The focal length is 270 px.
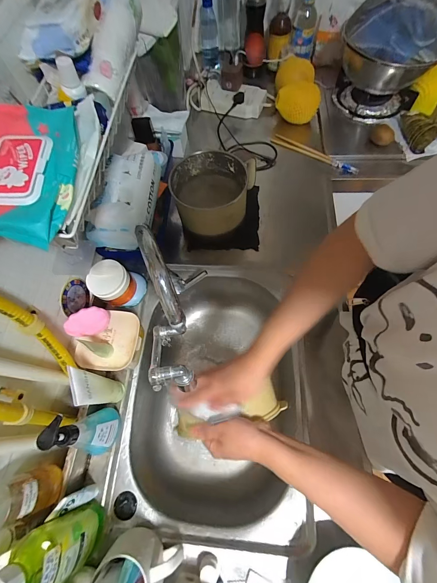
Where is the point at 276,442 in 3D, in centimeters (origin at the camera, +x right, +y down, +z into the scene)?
(7.2, 18.8, 34.9)

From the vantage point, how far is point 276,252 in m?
0.657

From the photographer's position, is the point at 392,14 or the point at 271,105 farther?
the point at 271,105

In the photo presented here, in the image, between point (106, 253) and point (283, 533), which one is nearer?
point (283, 533)

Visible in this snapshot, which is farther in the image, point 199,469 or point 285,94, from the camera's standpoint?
point 285,94

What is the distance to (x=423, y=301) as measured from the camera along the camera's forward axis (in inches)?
10.14

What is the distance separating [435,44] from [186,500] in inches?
46.01

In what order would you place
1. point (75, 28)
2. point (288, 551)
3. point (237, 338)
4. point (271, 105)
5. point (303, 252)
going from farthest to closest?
point (271, 105)
point (237, 338)
point (303, 252)
point (288, 551)
point (75, 28)

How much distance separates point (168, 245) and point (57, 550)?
0.627 m

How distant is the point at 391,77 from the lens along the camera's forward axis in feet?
2.232

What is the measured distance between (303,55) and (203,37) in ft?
1.138

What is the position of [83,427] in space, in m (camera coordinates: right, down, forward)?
(-0.207, 0.207, 0.422)

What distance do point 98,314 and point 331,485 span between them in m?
0.415

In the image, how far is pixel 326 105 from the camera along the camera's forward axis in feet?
2.901

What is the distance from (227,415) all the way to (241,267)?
344mm

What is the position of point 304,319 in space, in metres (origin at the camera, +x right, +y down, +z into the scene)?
(0.110, 0.036, 0.352)

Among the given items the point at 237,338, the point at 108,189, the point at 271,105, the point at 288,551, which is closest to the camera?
the point at 288,551

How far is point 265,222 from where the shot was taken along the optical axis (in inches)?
27.10

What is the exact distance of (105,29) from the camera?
1.240 feet

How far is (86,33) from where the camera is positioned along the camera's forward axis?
360 millimetres

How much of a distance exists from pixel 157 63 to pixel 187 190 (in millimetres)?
409

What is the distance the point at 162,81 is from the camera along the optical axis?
793mm

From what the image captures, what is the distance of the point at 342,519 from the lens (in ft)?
0.990
